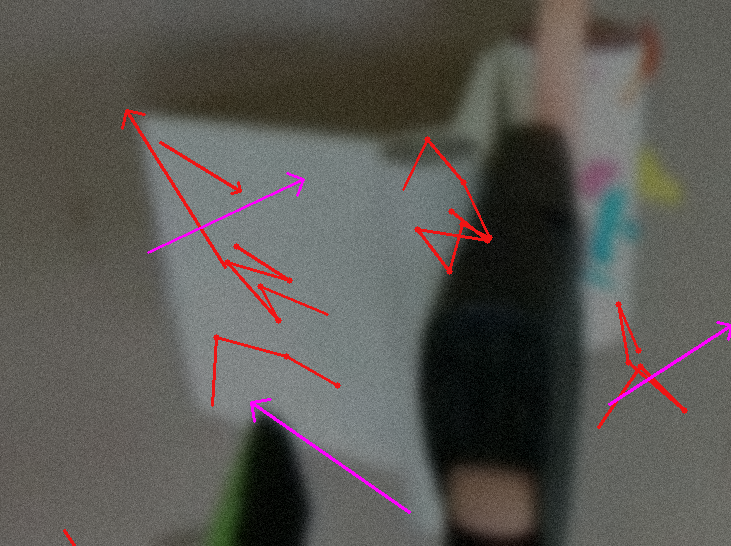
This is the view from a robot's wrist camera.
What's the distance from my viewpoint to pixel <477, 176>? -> 174 millimetres.
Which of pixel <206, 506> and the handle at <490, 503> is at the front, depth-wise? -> The handle at <490, 503>.
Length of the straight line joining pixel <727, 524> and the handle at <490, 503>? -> 423 millimetres.
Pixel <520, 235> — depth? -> 132 millimetres.
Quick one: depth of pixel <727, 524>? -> 469 millimetres.
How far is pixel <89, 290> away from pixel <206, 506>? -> 100 millimetres.
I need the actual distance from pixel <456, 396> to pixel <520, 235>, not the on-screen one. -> 31 millimetres.
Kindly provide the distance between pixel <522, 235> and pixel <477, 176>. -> 45 millimetres.
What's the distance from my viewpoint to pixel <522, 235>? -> 131 millimetres.
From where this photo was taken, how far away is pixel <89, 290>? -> 249 millimetres.
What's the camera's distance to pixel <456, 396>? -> 117 millimetres.
